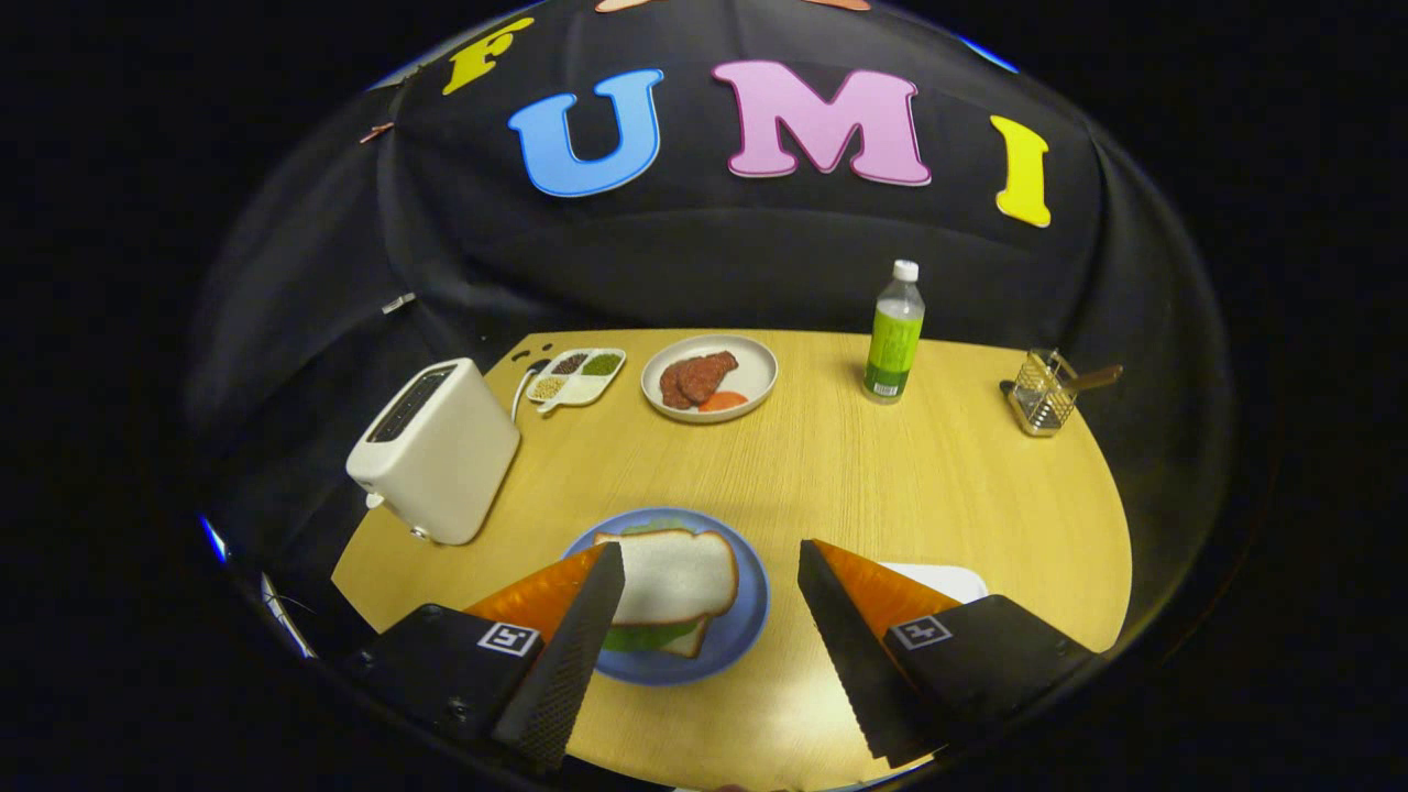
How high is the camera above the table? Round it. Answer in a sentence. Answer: The lens's height over the table is 33 centimetres.
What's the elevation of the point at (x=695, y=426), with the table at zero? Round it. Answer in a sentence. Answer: Relative to the table, the height of the point at (x=695, y=426) is 0 centimetres.
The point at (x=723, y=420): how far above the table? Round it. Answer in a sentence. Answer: Relative to the table, the height of the point at (x=723, y=420) is 0 centimetres.
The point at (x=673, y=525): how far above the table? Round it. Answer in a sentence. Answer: Measured up from the table, the point at (x=673, y=525) is at 2 centimetres.
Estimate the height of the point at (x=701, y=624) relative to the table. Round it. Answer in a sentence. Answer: Relative to the table, the height of the point at (x=701, y=624) is 2 centimetres.
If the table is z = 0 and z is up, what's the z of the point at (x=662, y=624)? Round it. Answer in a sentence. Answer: Measured up from the table, the point at (x=662, y=624) is at 2 centimetres.
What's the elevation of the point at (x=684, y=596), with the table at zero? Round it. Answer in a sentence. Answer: The point at (x=684, y=596) is 3 centimetres above the table.
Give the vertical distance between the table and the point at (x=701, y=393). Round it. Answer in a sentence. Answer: The point at (x=701, y=393) is 2 centimetres above the table.
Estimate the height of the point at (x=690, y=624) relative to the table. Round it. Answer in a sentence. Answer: Relative to the table, the height of the point at (x=690, y=624) is 2 centimetres.
